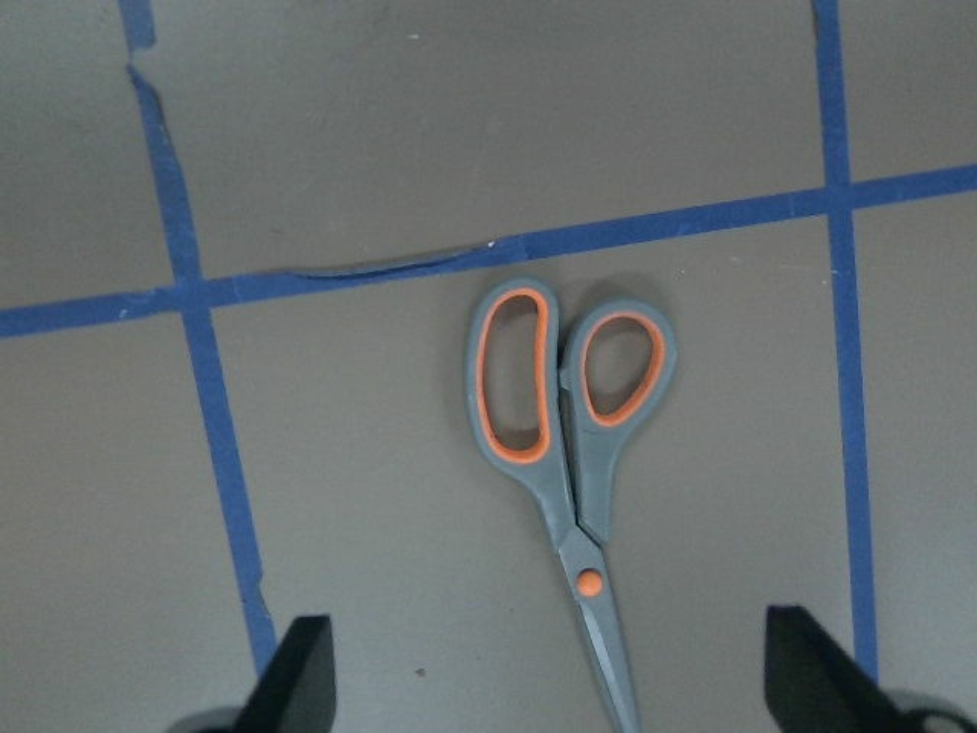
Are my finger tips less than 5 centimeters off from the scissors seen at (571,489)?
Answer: no
